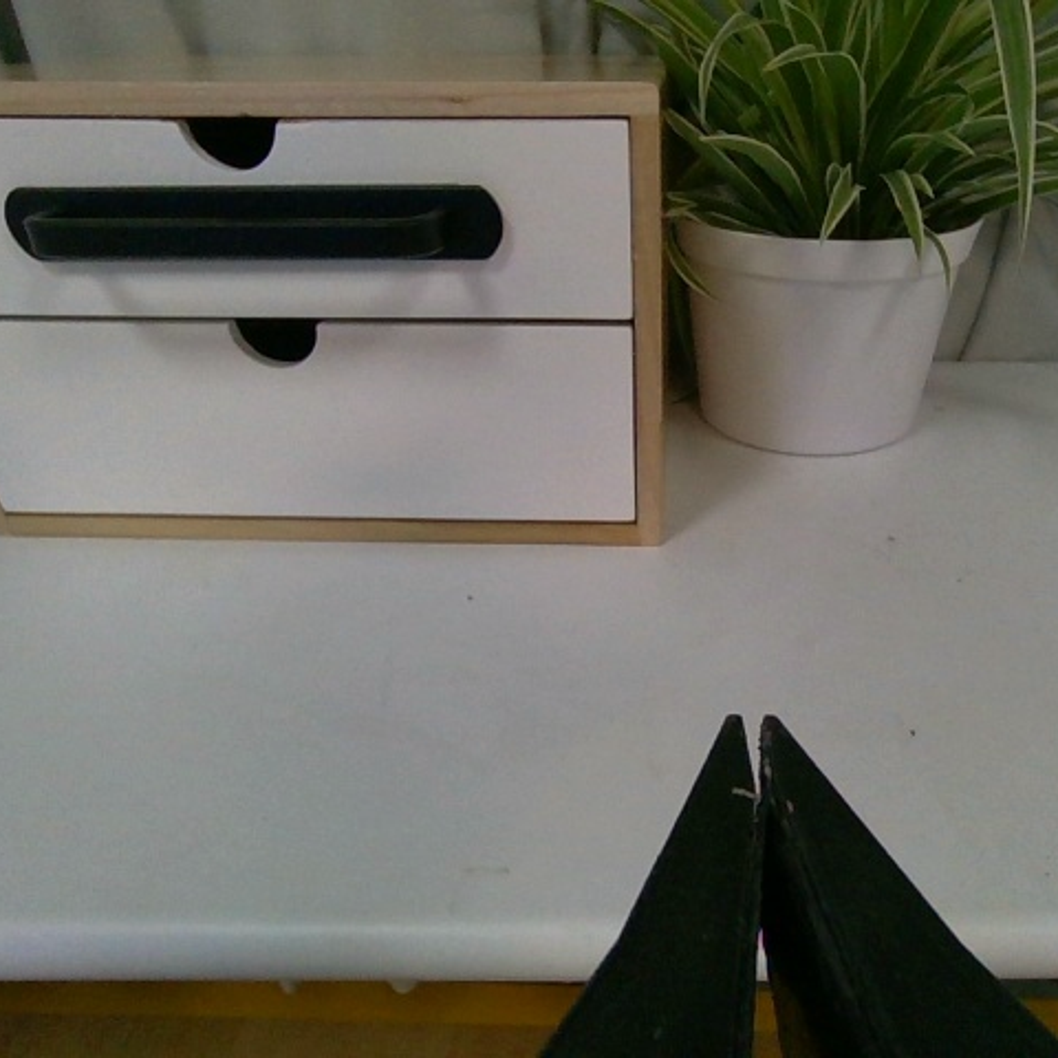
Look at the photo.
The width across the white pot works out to 14.0 cm.
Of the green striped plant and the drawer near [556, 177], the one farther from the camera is the green striped plant.
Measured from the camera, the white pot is 47.8 cm away.
